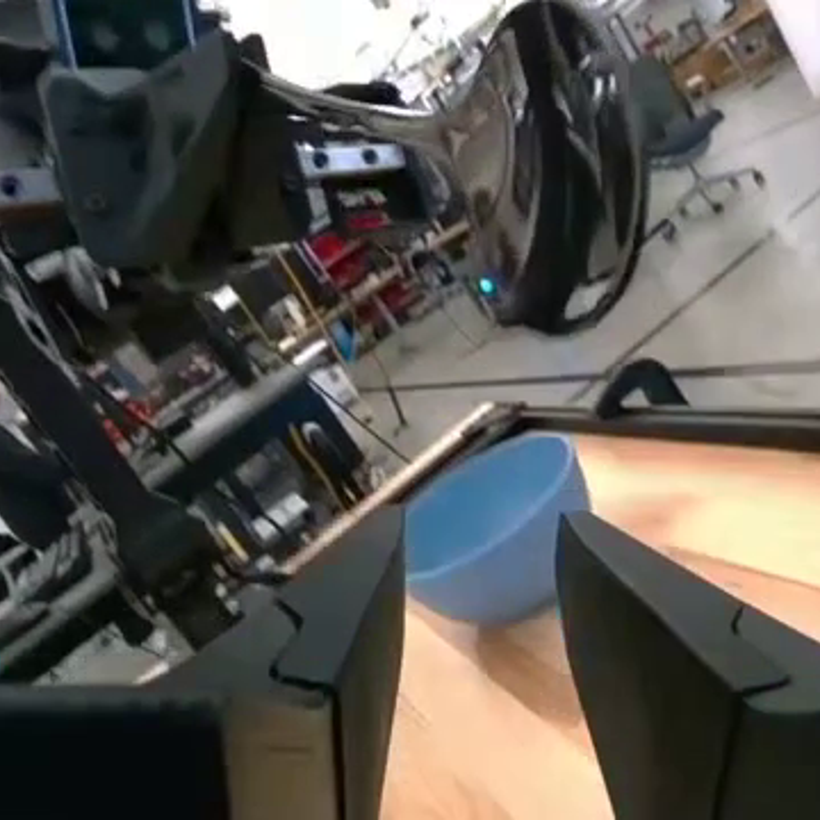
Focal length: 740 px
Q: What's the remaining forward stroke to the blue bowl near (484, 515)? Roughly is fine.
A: Roughly 39 centimeters ahead of the tips.
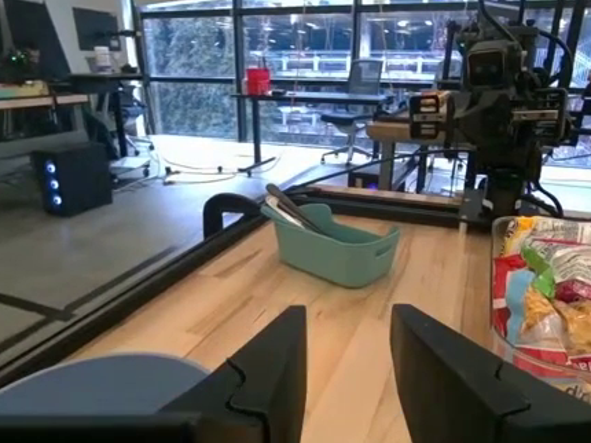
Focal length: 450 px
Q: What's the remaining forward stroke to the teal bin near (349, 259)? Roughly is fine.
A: Roughly 37 centimeters ahead of the tips.
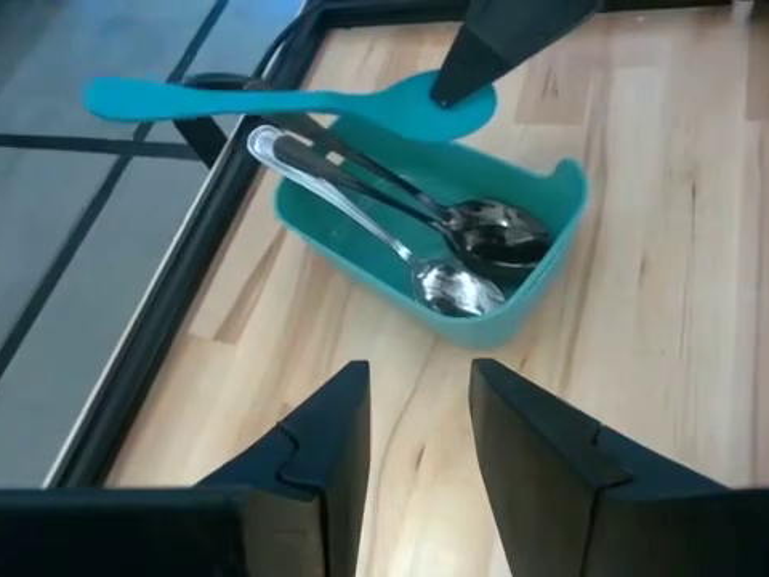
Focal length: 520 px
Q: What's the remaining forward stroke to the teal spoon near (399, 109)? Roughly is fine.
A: Roughly 16 centimeters ahead of the tips.
